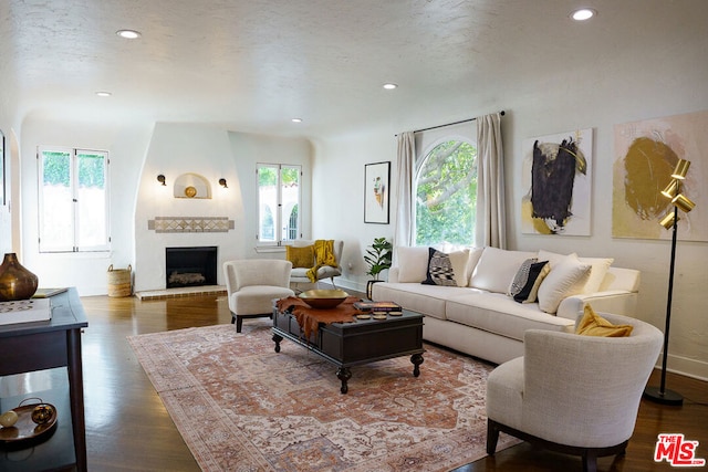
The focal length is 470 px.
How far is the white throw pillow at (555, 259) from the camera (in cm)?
436.7
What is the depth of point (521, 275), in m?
4.365
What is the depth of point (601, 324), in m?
2.459
